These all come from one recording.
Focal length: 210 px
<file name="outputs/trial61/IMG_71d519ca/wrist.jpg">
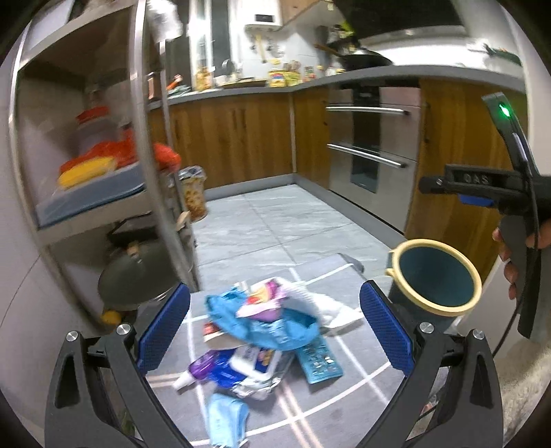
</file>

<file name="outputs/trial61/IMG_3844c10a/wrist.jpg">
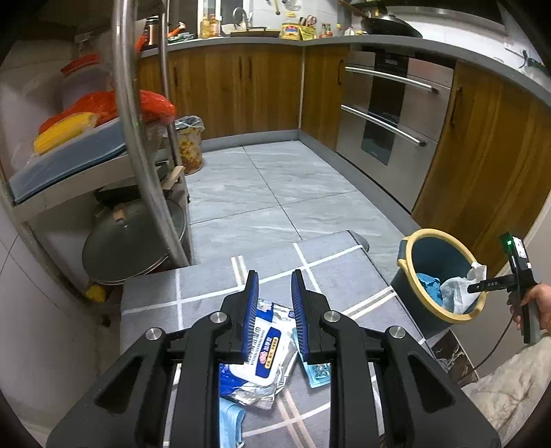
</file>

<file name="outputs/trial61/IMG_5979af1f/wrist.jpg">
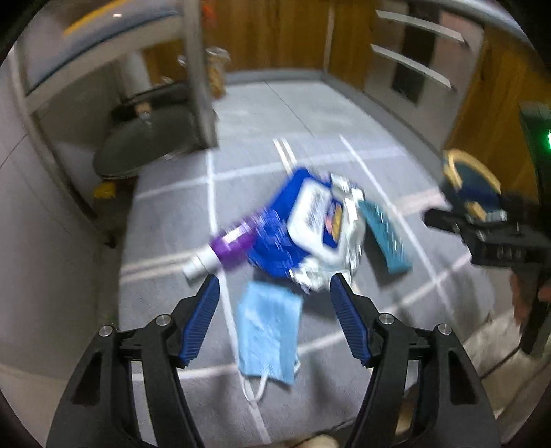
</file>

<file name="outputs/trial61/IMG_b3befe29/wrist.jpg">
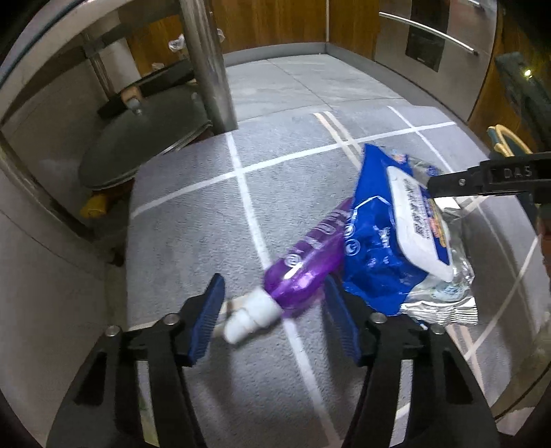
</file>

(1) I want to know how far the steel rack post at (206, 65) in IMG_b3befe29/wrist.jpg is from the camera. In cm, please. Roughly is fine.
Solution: 18 centimetres
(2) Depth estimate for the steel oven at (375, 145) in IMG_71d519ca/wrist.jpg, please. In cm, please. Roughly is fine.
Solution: 82 centimetres
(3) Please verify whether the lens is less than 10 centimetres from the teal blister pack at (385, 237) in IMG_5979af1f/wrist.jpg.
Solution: no
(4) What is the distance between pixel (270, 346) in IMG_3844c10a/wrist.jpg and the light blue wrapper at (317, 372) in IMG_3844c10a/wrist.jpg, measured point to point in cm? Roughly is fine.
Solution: 8 centimetres
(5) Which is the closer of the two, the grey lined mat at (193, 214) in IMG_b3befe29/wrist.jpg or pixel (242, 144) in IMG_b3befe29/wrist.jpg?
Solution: the grey lined mat at (193, 214) in IMG_b3befe29/wrist.jpg
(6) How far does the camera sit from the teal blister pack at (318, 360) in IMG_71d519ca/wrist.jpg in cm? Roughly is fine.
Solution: 27 centimetres
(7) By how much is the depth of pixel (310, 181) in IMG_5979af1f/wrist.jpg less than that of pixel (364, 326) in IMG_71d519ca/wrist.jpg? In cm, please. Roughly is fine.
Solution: 9 centimetres
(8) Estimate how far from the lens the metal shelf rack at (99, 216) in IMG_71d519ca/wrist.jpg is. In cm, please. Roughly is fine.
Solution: 31 centimetres
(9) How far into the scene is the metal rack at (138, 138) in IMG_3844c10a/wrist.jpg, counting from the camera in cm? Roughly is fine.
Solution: 24 centimetres
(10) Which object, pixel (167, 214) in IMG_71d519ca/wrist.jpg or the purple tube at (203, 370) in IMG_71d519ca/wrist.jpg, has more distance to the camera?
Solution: pixel (167, 214) in IMG_71d519ca/wrist.jpg
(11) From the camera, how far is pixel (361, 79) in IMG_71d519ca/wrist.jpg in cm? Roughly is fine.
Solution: 73 centimetres
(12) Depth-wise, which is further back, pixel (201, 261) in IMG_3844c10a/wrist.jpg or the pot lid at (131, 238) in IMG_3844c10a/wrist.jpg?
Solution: pixel (201, 261) in IMG_3844c10a/wrist.jpg
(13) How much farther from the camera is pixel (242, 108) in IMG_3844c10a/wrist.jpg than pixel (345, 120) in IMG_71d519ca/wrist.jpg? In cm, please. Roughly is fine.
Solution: 31 centimetres
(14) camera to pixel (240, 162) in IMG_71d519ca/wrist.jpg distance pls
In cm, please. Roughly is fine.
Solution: 150 centimetres
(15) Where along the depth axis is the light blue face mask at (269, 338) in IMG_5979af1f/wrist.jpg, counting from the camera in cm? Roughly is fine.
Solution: 15 centimetres
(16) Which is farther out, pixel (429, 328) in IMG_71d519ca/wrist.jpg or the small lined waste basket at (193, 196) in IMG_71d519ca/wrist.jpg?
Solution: the small lined waste basket at (193, 196) in IMG_71d519ca/wrist.jpg
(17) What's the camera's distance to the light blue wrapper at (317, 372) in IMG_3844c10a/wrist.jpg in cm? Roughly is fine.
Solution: 23 centimetres
